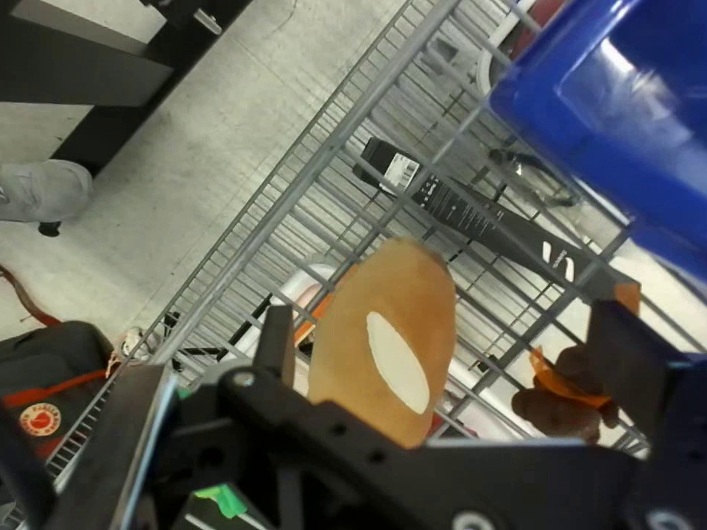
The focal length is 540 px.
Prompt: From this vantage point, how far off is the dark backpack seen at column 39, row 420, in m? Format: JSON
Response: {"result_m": 0.905}

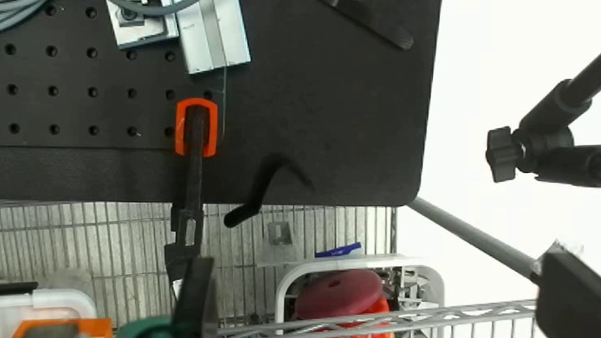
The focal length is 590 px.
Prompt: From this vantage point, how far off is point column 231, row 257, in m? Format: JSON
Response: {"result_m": 1.156}

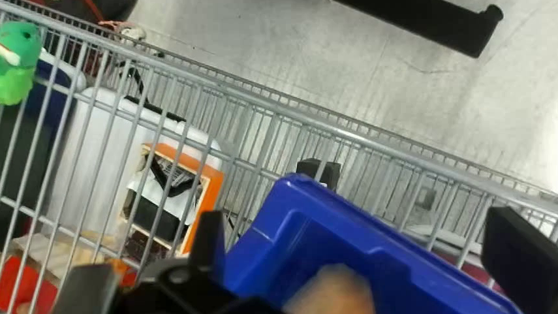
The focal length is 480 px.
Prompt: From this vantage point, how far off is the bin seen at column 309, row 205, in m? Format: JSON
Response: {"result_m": 0.256}

